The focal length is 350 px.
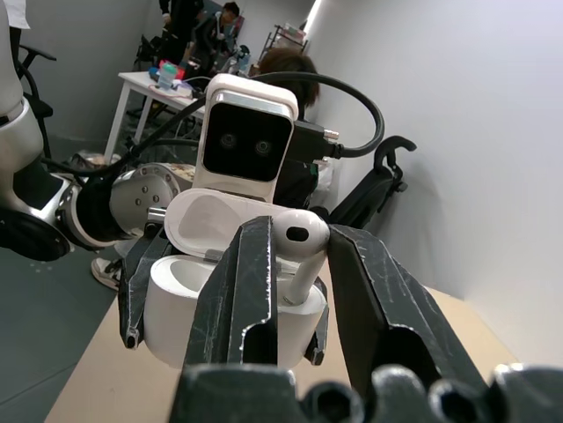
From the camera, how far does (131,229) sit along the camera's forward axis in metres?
0.289

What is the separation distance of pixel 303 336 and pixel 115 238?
24.9 cm

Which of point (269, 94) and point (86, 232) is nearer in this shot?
point (269, 94)

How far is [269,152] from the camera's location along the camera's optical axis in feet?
0.556

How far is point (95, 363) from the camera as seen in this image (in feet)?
1.025

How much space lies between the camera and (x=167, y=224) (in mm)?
139

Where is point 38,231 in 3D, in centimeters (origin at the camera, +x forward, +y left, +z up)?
(28.3, 19.7, -1.7)

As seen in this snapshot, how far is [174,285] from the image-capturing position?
0.098 m

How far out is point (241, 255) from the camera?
7.3 centimetres

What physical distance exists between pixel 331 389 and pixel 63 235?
0.317m

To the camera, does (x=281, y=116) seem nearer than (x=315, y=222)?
No

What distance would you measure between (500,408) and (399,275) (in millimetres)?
28

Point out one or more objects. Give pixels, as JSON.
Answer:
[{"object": "cluttered desk", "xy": [163, 84]}]

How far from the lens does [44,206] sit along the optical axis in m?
0.287

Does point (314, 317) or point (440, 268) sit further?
point (440, 268)

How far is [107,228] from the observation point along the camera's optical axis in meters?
0.297

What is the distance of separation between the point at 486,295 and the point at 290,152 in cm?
80.7

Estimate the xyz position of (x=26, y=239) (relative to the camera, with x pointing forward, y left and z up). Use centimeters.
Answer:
(28.4, 20.6, -2.4)
